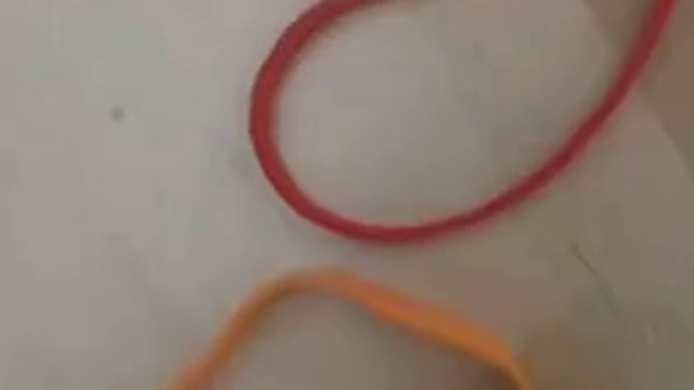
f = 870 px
For this image, determine the depth of point (x=170, y=168). In m, please. Leave out the unit.
0.113

What's the camera depth reading for point (x=28, y=135)? In m, please. Leave out the unit.
0.116

What's the camera's distance to point (x=598, y=138)? In m, please. Leave out the unit.
0.104

